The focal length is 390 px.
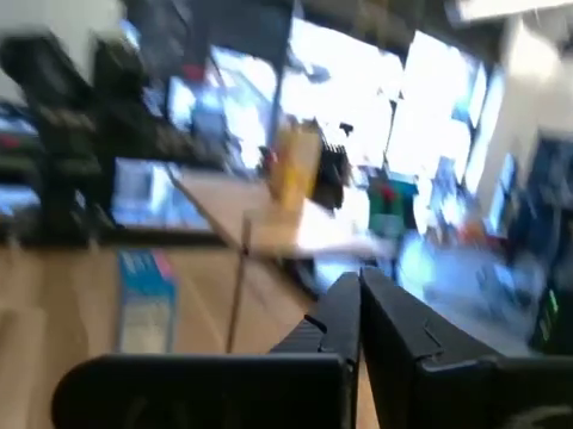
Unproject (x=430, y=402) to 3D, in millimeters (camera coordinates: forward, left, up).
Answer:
(51, -20, -26)

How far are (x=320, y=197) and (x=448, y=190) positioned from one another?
5.812 feet

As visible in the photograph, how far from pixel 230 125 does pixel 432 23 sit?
2097 millimetres

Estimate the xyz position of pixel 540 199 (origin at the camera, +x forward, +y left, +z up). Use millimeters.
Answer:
(3078, -2156, 127)

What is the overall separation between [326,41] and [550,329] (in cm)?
287.6

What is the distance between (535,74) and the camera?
130.52 inches

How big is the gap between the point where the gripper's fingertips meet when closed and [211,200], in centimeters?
46.7

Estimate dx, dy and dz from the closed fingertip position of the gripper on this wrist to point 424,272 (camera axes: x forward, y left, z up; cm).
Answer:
(334.5, -124.9, -51.4)

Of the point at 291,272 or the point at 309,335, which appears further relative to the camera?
the point at 291,272

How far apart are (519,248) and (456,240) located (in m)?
0.616

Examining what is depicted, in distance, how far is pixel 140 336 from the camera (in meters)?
0.342

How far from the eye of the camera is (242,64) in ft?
10.901

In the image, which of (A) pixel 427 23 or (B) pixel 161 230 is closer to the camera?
(B) pixel 161 230

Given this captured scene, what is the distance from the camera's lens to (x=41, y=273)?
0.579 metres

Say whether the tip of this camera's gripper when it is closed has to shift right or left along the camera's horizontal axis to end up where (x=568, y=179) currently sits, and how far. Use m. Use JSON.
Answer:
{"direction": "right", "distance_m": 2.238}

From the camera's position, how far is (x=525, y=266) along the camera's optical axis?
3.171m

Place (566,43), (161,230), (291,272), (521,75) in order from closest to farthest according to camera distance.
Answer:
(291,272) → (161,230) → (566,43) → (521,75)

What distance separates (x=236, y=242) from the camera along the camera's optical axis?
1.293ft

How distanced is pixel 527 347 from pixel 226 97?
120.14 inches

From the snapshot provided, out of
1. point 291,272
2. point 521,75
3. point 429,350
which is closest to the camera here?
point 429,350

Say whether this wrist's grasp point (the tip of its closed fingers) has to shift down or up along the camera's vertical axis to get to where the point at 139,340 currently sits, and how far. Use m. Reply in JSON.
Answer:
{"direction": "down", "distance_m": 0.089}

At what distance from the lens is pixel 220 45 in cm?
323.4

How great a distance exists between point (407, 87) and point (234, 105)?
5.351ft

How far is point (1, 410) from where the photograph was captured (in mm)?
337

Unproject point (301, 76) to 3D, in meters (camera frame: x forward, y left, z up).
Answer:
(3.450, -0.140, 1.232)

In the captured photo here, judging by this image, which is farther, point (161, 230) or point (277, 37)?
point (277, 37)

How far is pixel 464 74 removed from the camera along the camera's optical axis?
141.44 inches
